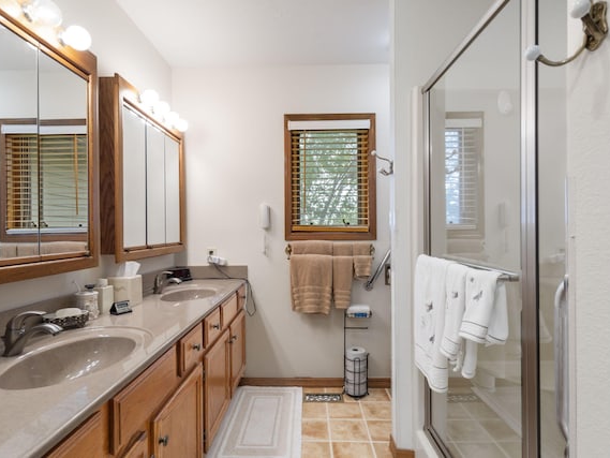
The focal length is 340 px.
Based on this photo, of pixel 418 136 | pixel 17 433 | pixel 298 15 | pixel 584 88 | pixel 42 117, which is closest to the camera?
pixel 584 88

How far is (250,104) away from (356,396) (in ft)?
7.79

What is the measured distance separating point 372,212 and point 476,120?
1.30 metres

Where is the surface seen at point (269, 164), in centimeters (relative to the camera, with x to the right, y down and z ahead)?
(-28, -51, 267)

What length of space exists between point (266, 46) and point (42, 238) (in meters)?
1.88

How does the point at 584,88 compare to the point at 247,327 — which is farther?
the point at 247,327

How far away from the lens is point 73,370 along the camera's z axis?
117 centimetres

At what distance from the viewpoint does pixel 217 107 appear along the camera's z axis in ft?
8.75

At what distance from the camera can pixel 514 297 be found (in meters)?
1.09

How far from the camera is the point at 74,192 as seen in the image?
1452 mm

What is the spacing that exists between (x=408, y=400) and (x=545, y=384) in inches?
35.5

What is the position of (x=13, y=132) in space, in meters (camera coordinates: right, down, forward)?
(-1.02, -0.34, 1.16)

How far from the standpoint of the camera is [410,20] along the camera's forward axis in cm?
175

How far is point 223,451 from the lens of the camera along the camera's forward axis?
1885 mm

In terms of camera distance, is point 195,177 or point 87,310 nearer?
point 87,310

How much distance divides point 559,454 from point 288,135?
2.34m

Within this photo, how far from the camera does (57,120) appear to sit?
4.49 feet

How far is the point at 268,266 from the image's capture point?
268 centimetres

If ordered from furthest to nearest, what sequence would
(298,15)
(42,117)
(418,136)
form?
(298,15) > (418,136) > (42,117)

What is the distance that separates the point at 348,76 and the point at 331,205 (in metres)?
1.02

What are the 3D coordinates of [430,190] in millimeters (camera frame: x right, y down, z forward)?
(611, -189, 1646)

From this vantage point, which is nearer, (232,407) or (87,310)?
(87,310)

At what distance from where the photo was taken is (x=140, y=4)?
6.32 feet
